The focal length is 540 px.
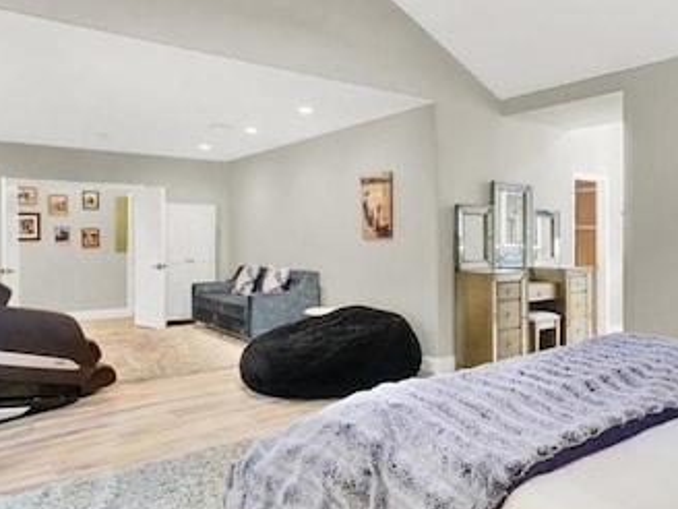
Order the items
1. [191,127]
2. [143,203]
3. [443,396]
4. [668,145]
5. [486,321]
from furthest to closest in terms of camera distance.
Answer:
[143,203], [191,127], [486,321], [668,145], [443,396]

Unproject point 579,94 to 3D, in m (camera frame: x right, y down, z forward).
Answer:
(2.17, -1.44, 4.64)

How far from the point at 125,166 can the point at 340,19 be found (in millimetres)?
4896

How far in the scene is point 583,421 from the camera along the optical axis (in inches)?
57.5

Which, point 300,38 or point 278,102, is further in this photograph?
point 278,102

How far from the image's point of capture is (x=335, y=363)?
4402mm

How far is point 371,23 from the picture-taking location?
463 cm

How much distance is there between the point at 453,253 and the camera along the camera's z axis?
511cm

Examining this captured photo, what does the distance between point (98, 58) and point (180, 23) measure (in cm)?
76

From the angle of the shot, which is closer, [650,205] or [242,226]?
[650,205]

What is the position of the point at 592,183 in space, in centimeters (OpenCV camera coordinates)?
(335, -94, 683)

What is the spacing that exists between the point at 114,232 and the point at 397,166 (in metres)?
5.40

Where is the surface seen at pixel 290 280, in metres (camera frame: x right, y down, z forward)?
(-0.57, 0.31, 7.02)

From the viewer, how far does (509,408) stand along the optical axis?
5.23 ft

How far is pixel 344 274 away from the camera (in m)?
6.25

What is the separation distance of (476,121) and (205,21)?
2652 millimetres

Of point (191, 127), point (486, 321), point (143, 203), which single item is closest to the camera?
point (486, 321)

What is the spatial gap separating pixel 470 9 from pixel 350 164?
223 centimetres

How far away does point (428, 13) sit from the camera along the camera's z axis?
183 inches

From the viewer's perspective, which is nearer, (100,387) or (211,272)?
(100,387)

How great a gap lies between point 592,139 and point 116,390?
18.8ft

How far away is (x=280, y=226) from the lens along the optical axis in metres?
7.56

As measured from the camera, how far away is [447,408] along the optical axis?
160 cm
